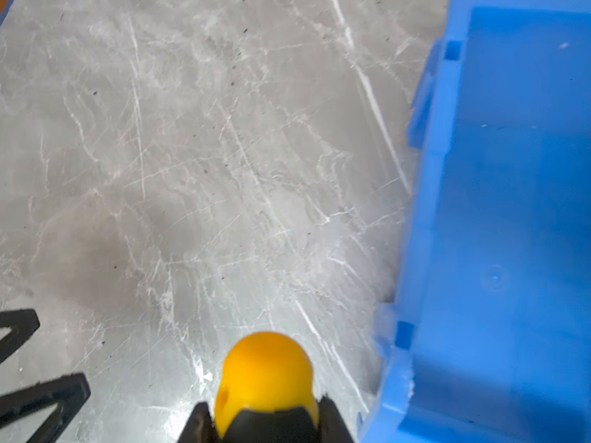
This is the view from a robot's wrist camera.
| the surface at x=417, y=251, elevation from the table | 113 millimetres |
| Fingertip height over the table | 190 millimetres |
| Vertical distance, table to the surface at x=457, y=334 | 0 millimetres |
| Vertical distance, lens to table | 290 millimetres |
